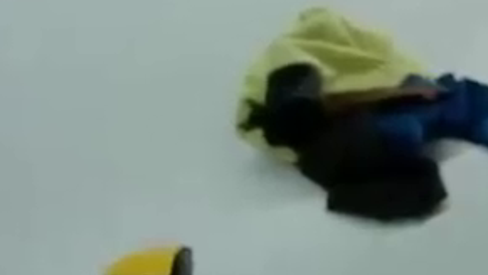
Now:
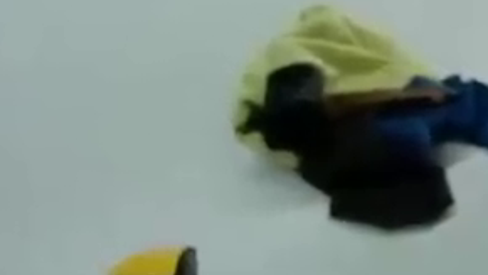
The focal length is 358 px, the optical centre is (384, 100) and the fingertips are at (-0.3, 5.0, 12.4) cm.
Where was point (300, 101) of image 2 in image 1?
[299, 99]
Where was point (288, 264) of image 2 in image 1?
[286, 255]
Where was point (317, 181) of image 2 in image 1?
[315, 176]
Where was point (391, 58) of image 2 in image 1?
[387, 57]
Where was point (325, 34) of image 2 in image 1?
[323, 35]
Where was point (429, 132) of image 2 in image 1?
[422, 128]
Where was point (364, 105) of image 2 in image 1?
[360, 103]
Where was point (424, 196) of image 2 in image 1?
[419, 190]
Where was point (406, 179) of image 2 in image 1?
[400, 174]
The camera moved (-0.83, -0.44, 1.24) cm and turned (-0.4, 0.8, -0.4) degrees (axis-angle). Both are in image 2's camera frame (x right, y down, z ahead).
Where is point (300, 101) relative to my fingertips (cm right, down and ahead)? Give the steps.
In image 1: (299, 99)
Lens distortion: small
With the camera's turn undone = (299, 99) rotated by (0.4, -0.8, 0.4) degrees = (294, 96)
Parallax in x = 294 − 300 = -6 px, too small to triangulate
Depth by eye ≈ 25.0 cm
Right of the camera = (x − centre x) × depth / focal length = (300 − 384) × 25.0 / 358 = -5.9 cm
Down from the camera = (y − centre y) × depth / focal length = (101 − 100) × 25.0 / 358 = 0.1 cm
From the fingertips = (right, down, depth) − fingertips = (-5.9, 0.1, 25.0) − (-0.3, 5.0, 12.4) = (-5.6, -4.9, 12.6) cm
Would closing now pinch that exact spot? no
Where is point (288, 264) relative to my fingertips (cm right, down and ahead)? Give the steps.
In image 1: (286, 255)
Lens distortion: too large to triangulate
Depth by eye ≈ 24.8 cm
Right of the camera ≈ -7.4 cm
Down from the camera ≈ 12.6 cm
From the fingertips = (right, down, depth) − fingertips = (-7.4, 12.6, 24.8) − (-0.3, 5.0, 12.4) = (-7.1, 7.6, 12.4) cm
Would closing now pinch that exact spot? no
